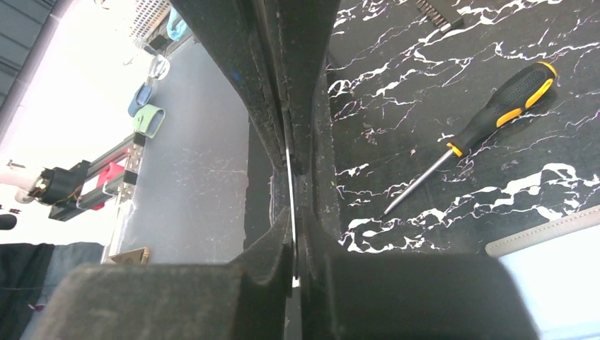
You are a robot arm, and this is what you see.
### Out of the surface at (574, 294) and the surface at (174, 168), which is closer in?
the surface at (574, 294)

### how far the surface at (288, 159) from the surface at (174, 168)
(Unit: mm)
592 mm

### Say the depth of the surface at (256, 106). (Unit: mm)
88 mm

### In this image, which is closer: the surface at (288, 159) or the surface at (270, 297)?
the surface at (270, 297)

### I need to know which of the surface at (172, 163) and the surface at (329, 180) is farther from the camera.
the surface at (172, 163)

